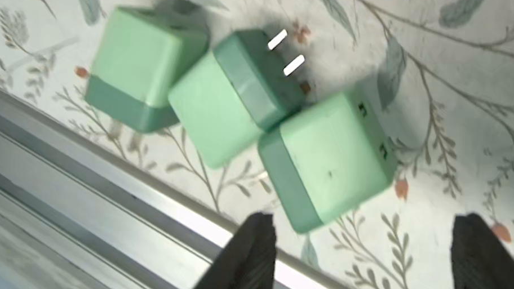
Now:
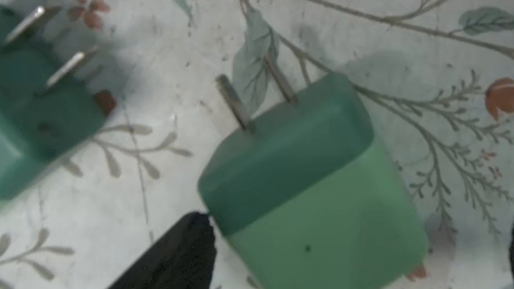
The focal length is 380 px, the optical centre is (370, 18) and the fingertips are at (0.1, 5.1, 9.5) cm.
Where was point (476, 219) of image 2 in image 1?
out of view
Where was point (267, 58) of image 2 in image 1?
[400, 67]
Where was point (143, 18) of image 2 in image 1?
[328, 39]
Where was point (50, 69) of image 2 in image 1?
[282, 66]
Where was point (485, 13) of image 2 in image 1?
out of view
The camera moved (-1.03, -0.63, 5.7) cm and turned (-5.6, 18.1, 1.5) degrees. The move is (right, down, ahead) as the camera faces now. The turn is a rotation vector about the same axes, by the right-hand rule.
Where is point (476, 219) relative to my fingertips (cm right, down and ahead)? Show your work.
Same point in image 1: out of view, so can't triangulate
Estimated depth ≈ 12.0 cm
Right of the camera ≈ 3.4 cm
Down from the camera ≈ 6.0 cm
From the fingertips = (right, down, depth) - fingertips = (3.4, 6.0, 12.0) - (0.1, 5.1, 9.5) = (3.3, 0.9, 2.5) cm
Is that point where the fingertips would close? no
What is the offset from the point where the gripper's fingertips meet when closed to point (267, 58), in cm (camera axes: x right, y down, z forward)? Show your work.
Same point in image 1: (400, 67)
Lens distortion: small, but non-square pixels can throw off triangulation
Estimated depth ≈ 11.0 cm
Right of the camera = (x - centre x) * depth / focal length = (267 - 370) * 11.0 / 380 = -3.0 cm
Down from the camera = (y - centre y) * depth / focal length = (58 - 18) * 11.0 / 380 = 1.2 cm
From the fingertips = (right, down, depth) - fingertips = (-3.0, 1.2, 11.0) - (0.1, 5.1, 9.5) = (-3.1, -3.9, 1.5) cm
Is that point where the fingertips would close? no
